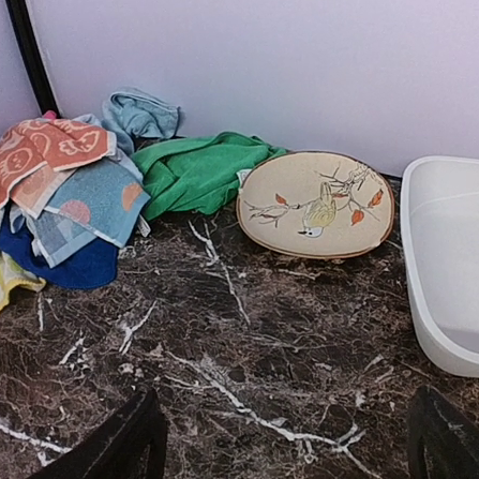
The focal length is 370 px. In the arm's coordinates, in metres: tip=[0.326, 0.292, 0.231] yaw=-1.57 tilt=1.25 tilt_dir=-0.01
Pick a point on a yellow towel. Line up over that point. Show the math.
Yellow towel: pixel (10, 275)
Spot straight below the gripper: below the image
Gap right in the image ~ -0.334 m
Gap up in the image ~ 0.183 m
Image right, in the arm's axes = (cos(yaw), sin(yaw)) = (cos(-1.57), sin(-1.57)) = (0.001, -1.000)
Image up, in the arm's axes = (-sin(yaw), cos(yaw)) = (1.000, 0.001)
Move = gap right * image right + gap up * image up = -0.334 * (0.001, -1.000) + 0.183 * (1.000, 0.001) = (0.183, 0.334) m
Target = tip + move = (0.326, 0.292) + (0.183, 0.334) = (0.509, 0.626) m
Length of the move = sqrt(0.183**2 + 0.334**2) = 0.381 m
Lined up before moving (within 0.02 m)? 0.381 >= 0.02, so no
